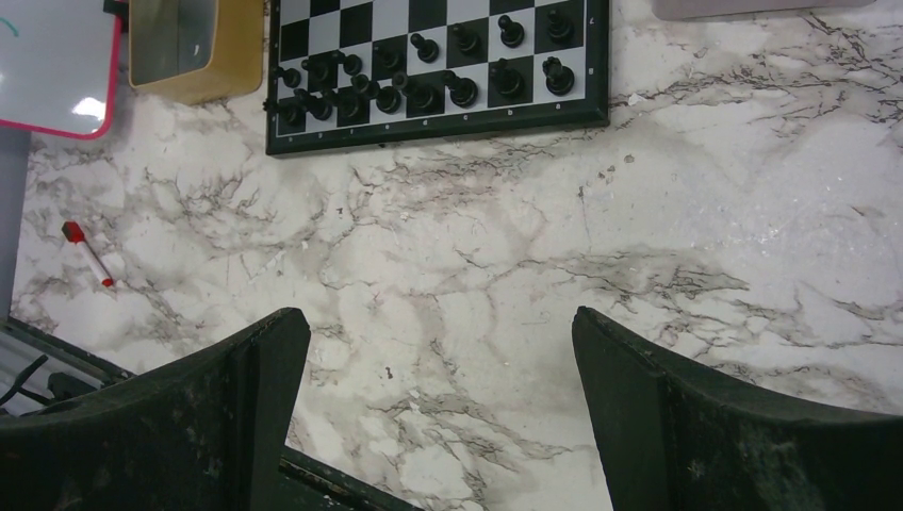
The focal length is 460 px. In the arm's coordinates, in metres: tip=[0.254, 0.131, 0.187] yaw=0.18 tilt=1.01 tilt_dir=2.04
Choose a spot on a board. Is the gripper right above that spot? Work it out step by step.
Board: at (359, 27)
Going straight down, the gripper lands at: (558, 303)
Offset right in the picture ≈ -0.143 m
Offset up in the picture ≈ 0.214 m
Picture right, in the arm's axes = (cos(yaw), sin(yaw)) = (cos(0.18), sin(0.18)) = (0.984, 0.179)
Picture up, in the arm's axes = (-sin(yaw), cos(yaw)) = (-0.179, 0.984)
Move = offset right * picture right + offset up * picture up = -0.143 * (0.984, 0.179) + 0.214 * (-0.179, 0.984) = (-0.179, 0.185) m
New position = tip + move = (0.254, 0.131) + (-0.179, 0.185) = (0.075, 0.316) m
Length of the move = sqrt((-0.179)^2 + 0.185^2) = 0.257 m
Lined up (within 0.02 m)? 0.257 >= 0.02, so no
